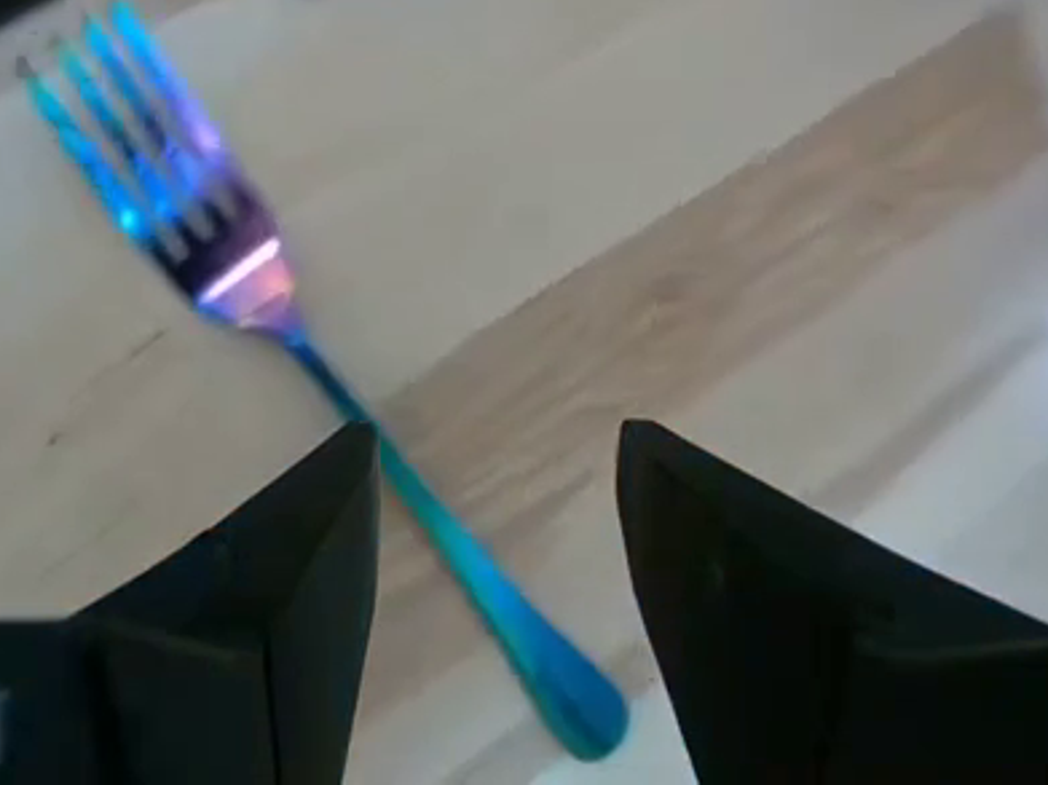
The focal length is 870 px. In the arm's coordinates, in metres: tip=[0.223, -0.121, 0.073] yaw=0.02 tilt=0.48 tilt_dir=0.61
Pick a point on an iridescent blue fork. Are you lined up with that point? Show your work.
Iridescent blue fork: at (293, 330)
Going straight down, the gripper lands at: (320, 365)
Gap right in the picture ≈ -0.006 m
Gap up in the picture ≈ 0.007 m
Picture right, in the arm's axes = (cos(yaw), sin(yaw)) = (cos(0.02), sin(0.02)) = (1.000, 0.020)
Picture up, in the arm's axes = (-sin(yaw), cos(yaw)) = (-0.020, 1.000)
Move = gap right * picture right + gap up * picture up = -0.006 * (1.000, 0.020) + 0.007 * (-0.020, 1.000) = (-0.006, 0.007) m
Target = tip + move = (0.223, -0.121) + (-0.006, 0.007) = (0.217, -0.114) m
Distance to move = sqrt((-0.006)^2 + 0.007^2) = 0.009 m
Lined up (within 0.02 m)? 0.009 < 0.02, so yes
